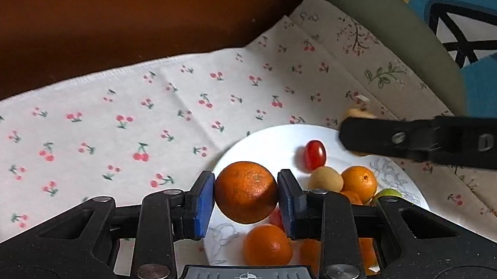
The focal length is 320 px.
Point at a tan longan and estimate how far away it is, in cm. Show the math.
Pixel: (326, 179)
Edges: (309, 177), (343, 180)
Size in the image = sqrt((343 - 309)**2 + (180 - 177)**2) = 34 px
True size ~ 2.7 cm
Depth = focal length * true size / size in the image = 320 * 2.7 / 34 = 25.4 cm
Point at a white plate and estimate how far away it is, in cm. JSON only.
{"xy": [270, 142], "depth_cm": 27.8}
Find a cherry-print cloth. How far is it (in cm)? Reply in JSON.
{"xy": [96, 129], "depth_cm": 24.9}
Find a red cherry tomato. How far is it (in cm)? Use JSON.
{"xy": [315, 154], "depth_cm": 27.0}
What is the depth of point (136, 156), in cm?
24.4
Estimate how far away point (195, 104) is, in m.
0.304
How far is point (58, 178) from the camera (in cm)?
20.6
